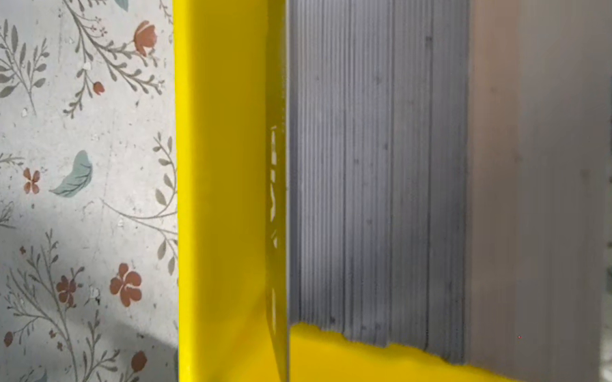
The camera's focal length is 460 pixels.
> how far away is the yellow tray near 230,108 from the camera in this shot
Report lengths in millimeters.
~130 millimeters.
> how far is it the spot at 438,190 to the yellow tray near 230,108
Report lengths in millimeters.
~66 millimeters.
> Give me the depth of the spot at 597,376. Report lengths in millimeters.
~85 millimeters.
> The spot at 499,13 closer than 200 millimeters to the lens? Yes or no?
Yes.
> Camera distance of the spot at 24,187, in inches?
~8.1 inches.
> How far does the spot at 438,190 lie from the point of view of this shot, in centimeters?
~9.1 centimeters.
